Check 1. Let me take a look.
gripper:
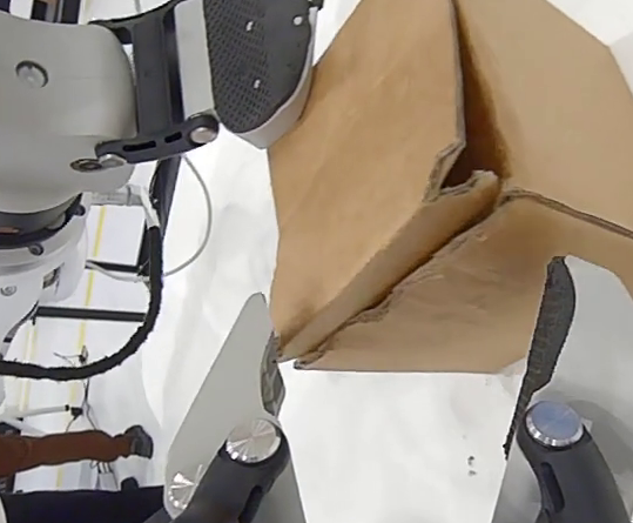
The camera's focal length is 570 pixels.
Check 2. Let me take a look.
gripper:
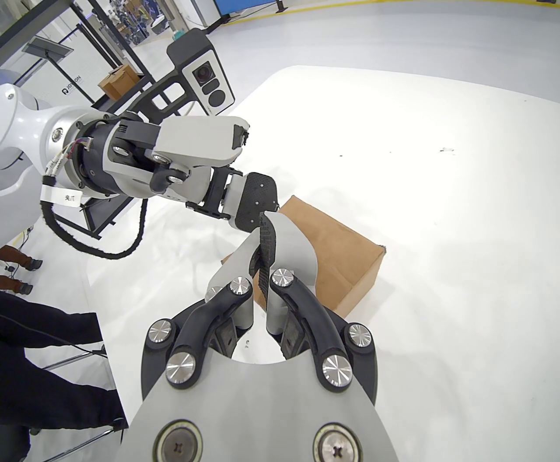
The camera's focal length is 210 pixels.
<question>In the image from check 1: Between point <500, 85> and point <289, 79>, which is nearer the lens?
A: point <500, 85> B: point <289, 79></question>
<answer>A: point <500, 85></answer>
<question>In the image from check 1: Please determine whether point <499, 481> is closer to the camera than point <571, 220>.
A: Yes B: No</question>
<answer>B: No</answer>
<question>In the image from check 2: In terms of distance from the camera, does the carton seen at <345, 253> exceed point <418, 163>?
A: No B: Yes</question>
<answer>A: No</answer>
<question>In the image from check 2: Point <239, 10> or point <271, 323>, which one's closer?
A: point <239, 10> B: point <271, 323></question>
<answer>B: point <271, 323></answer>
